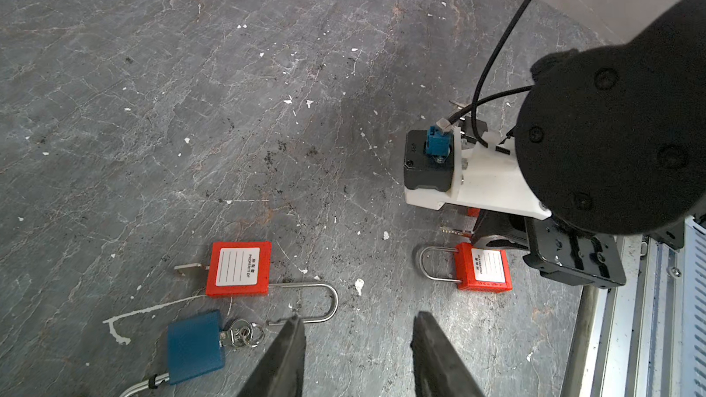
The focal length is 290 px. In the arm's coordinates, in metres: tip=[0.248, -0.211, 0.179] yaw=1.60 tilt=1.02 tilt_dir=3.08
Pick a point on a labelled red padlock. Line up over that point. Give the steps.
Labelled red padlock: at (481, 264)
Spot straight below the gripper: (323, 351)
Offset right in the image ≈ 0.141 m
Offset up in the image ≈ 0.065 m
Image right, in the arm's axes = (cos(yaw), sin(yaw)) = (cos(1.60), sin(1.60)) = (-0.029, 1.000)
Image up, in the arm's axes = (-sin(yaw), cos(yaw)) = (-1.000, -0.029)
Move = offset right × image right + offset up × image up = 0.141 × (-0.029, 1.000) + 0.065 × (-1.000, -0.029) = (-0.069, 0.139) m
Target = tip + move = (0.248, -0.211) + (-0.069, 0.139) = (0.179, -0.072) m
Length of the move = √((-0.069)² + 0.139²) = 0.155 m
Already lined up (within 0.02 m)? 0.155 ≥ 0.02, so no
